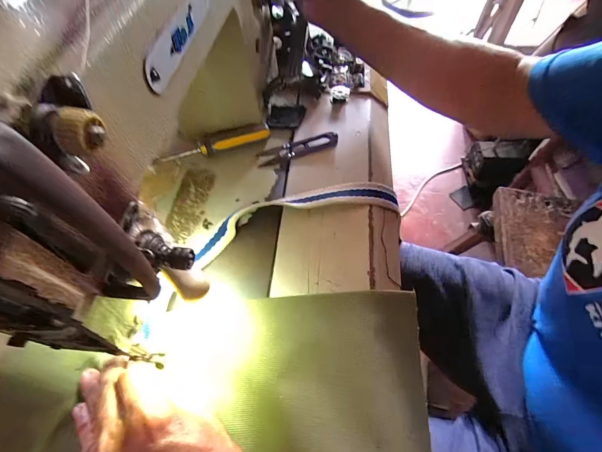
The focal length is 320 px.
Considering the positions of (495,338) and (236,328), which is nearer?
(236,328)

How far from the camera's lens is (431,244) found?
121.5 cm

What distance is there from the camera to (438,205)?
4.158 feet

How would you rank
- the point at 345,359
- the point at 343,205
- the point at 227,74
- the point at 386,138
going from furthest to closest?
1. the point at 386,138
2. the point at 227,74
3. the point at 343,205
4. the point at 345,359

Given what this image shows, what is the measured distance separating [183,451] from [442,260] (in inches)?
16.33

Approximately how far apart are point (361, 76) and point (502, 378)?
42.6 cm

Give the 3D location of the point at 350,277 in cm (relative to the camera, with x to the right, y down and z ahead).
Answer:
(4.6, 4.8, 29.7)

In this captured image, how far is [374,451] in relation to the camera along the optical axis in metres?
0.23

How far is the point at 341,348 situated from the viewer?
256 mm

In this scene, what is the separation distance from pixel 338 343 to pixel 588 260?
0.676 feet

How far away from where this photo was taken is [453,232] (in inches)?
48.13

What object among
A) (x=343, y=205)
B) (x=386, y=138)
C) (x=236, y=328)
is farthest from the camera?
(x=386, y=138)

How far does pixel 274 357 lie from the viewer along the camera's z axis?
0.25m

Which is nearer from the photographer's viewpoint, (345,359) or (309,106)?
(345,359)

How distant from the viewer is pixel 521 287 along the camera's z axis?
43.1 cm

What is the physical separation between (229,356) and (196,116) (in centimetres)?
31.4

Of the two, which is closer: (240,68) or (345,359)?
(345,359)

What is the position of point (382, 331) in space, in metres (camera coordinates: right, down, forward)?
(0.070, 0.091, 0.272)

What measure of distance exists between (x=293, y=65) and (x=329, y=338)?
399mm

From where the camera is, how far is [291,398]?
0.23m

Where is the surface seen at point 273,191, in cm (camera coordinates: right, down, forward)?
(-3.1, -3.9, 35.6)

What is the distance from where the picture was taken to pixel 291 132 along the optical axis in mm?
403
